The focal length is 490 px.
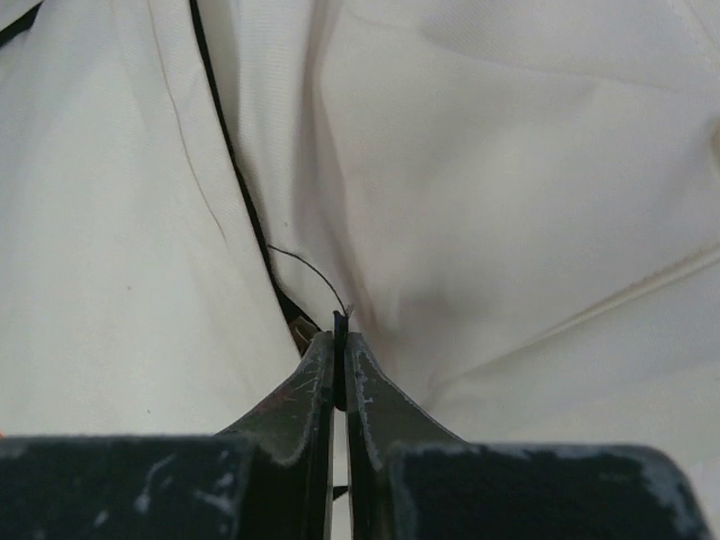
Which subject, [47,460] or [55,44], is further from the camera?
[55,44]

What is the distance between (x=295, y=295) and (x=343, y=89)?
8.6 cm

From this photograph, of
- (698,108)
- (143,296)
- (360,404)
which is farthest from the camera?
(143,296)

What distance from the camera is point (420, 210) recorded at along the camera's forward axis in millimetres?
195

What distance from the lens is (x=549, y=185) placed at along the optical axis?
181 millimetres

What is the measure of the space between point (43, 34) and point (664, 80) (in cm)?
27.0

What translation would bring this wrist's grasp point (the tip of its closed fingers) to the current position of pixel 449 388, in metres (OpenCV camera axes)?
(0.041, 0.026, 0.047)

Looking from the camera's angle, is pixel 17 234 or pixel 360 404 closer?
pixel 360 404

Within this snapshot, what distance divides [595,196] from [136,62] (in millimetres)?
197

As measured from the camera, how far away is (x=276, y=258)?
0.201 meters

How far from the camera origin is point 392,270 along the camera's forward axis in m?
0.200

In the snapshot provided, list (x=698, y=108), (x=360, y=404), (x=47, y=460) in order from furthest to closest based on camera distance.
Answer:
(x=698, y=108) > (x=360, y=404) > (x=47, y=460)

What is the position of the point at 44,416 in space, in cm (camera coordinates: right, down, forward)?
(-15.9, 7.4, 24.0)

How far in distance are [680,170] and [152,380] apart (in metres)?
0.232

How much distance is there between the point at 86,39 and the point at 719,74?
0.259 meters

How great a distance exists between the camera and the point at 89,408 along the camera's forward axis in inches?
9.18

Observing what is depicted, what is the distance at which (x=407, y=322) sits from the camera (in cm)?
19.8

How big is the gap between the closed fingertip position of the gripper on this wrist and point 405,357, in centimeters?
5.7

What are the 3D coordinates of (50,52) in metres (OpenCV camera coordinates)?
(-0.147, -0.103, 0.228)

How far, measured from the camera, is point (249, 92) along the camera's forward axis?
0.196 m

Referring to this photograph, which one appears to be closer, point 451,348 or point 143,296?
point 451,348

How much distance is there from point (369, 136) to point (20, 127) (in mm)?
177

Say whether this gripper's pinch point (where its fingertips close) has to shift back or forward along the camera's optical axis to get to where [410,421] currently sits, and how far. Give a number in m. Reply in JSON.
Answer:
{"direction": "back", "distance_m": 0.066}

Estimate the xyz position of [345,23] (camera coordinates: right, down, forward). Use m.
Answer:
(-0.006, -0.099, 0.194)

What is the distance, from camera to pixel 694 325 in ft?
0.576

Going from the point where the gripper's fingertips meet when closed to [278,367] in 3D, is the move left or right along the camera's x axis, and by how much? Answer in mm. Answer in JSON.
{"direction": "left", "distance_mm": 29}

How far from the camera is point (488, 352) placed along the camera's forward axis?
0.191m
